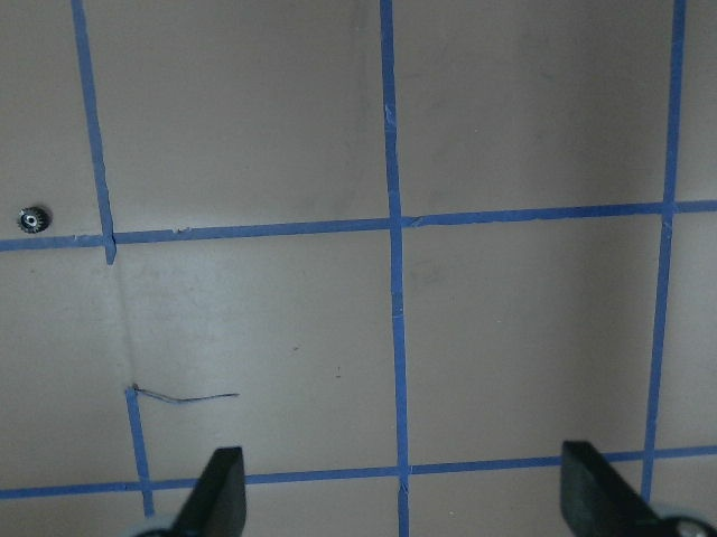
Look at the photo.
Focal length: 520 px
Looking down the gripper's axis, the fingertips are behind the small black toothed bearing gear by 28.3 centimeters.
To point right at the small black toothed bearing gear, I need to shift 29.0 centimeters to the left and 7.2 centimeters up.
